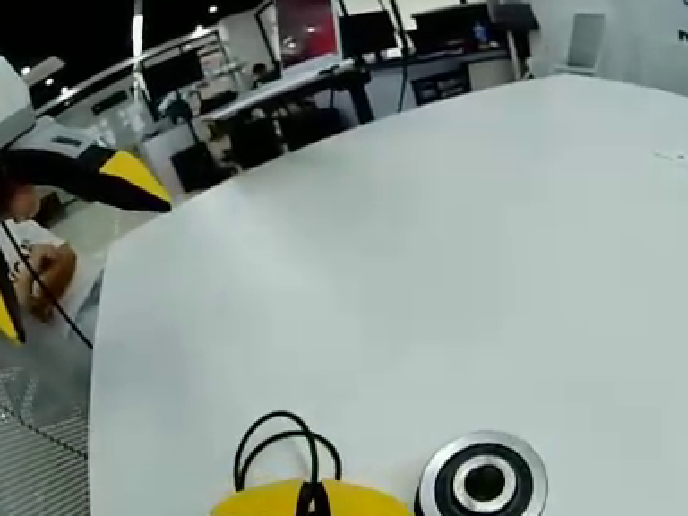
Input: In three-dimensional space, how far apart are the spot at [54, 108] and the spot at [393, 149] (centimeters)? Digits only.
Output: 525.6
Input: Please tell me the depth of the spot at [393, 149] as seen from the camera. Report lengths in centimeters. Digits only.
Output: 44.8
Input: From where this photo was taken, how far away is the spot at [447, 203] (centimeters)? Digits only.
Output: 29.4
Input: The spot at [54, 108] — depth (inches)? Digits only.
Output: 141.3
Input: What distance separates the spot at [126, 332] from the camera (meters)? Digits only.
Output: 0.249
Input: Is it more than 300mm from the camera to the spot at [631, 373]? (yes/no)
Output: no
